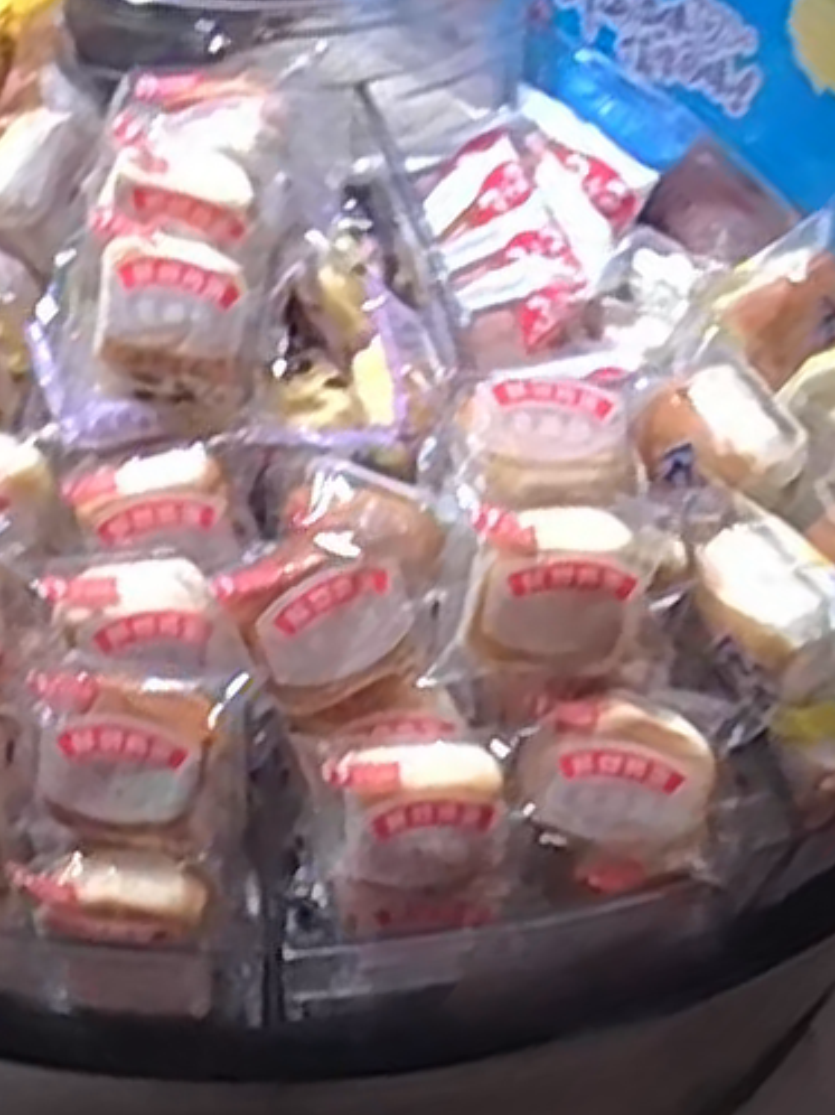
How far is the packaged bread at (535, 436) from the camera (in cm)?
76.2
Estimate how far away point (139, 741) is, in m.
0.713
